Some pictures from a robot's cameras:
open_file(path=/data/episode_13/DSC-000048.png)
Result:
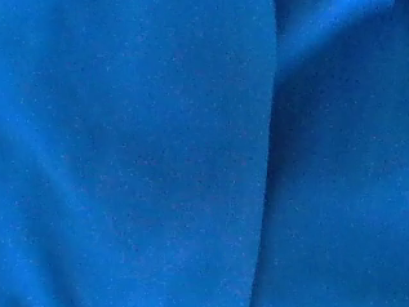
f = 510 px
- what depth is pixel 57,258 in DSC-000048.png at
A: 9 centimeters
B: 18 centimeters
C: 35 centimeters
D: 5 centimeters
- B
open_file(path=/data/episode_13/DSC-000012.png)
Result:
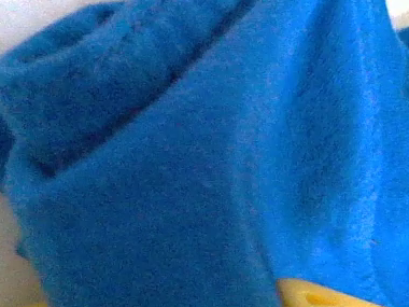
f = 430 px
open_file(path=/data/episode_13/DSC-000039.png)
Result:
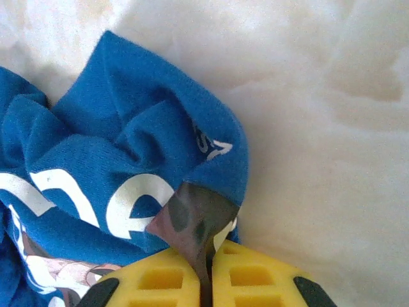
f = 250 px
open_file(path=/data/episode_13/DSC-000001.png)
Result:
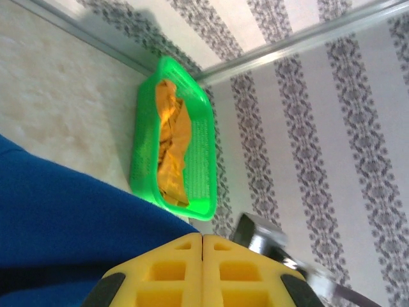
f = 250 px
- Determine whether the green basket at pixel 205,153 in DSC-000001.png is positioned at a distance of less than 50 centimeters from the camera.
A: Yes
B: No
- B
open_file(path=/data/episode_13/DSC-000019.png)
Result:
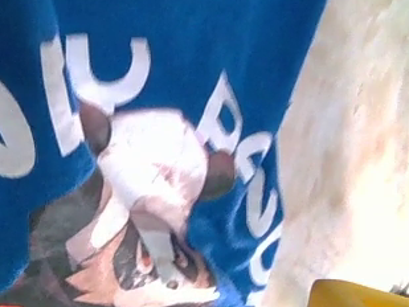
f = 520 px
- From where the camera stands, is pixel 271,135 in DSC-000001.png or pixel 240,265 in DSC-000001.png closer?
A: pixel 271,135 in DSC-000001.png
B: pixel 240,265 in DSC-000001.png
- B
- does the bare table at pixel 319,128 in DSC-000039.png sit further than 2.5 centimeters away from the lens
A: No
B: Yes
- B
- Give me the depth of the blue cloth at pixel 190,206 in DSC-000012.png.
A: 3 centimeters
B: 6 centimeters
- B
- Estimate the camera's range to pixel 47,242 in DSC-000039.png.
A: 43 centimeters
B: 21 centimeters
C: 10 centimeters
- C
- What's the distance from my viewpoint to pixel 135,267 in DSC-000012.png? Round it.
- 6 centimeters
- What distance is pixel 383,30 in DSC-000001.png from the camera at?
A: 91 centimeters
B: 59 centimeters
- B
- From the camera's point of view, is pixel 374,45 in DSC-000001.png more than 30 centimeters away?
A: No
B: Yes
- B
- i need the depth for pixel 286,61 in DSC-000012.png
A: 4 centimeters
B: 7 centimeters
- B
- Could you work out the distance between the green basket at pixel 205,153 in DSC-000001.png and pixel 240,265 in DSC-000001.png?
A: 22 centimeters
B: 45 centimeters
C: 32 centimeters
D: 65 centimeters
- D
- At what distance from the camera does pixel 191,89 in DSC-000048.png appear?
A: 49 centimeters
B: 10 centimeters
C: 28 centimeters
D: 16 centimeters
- D
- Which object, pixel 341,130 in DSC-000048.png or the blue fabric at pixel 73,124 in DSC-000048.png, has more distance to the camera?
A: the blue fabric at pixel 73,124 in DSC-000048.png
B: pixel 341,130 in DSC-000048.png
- A
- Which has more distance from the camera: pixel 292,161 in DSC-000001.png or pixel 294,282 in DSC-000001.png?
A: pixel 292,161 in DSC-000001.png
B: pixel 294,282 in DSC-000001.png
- A
